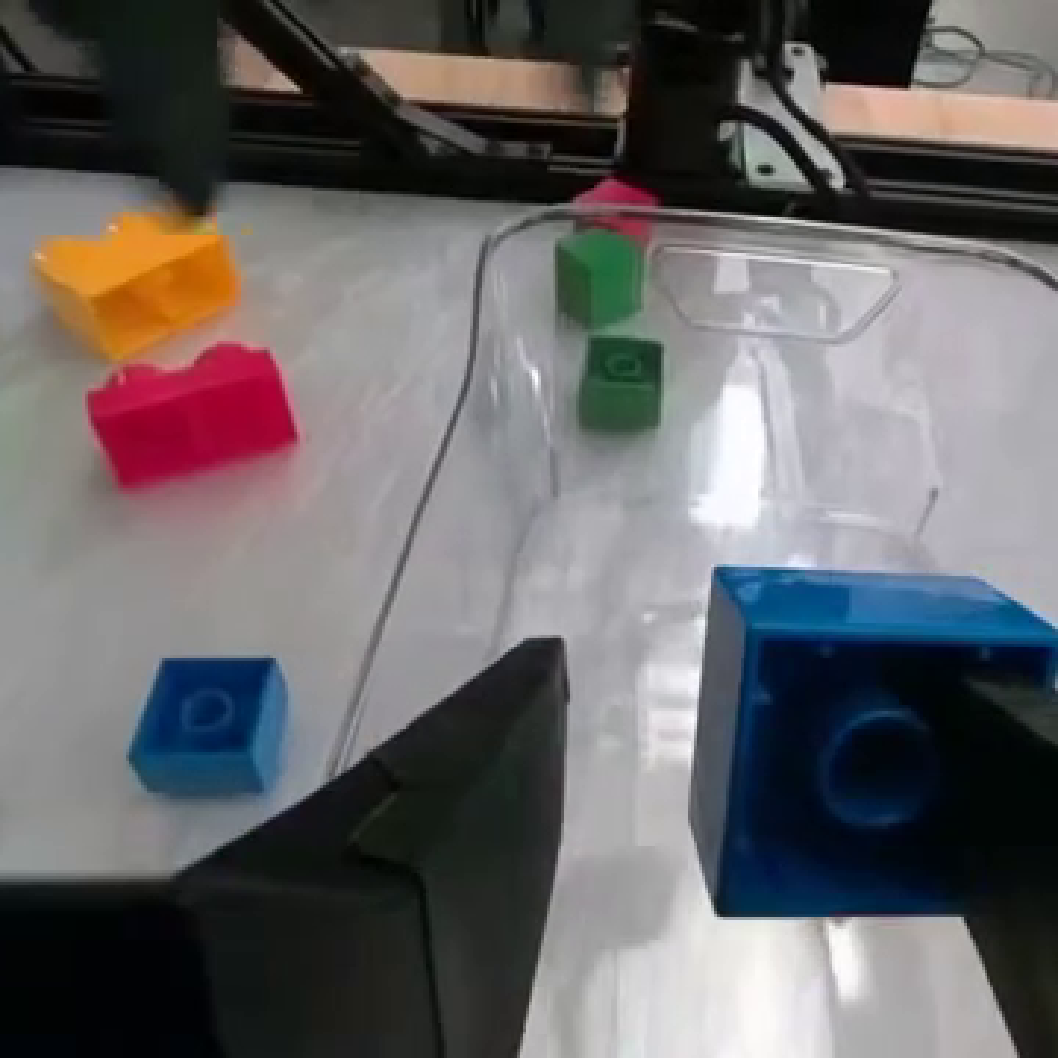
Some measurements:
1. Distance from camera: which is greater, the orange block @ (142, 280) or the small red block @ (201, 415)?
the orange block
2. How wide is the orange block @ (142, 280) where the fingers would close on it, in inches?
approximately 2.9 inches
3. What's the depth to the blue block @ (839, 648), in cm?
approximately 9.2 centimetres
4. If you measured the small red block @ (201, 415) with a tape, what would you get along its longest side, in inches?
approximately 2.5 inches
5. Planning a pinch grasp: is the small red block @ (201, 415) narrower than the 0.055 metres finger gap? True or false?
true
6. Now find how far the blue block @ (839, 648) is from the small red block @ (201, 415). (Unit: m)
approximately 0.307 metres
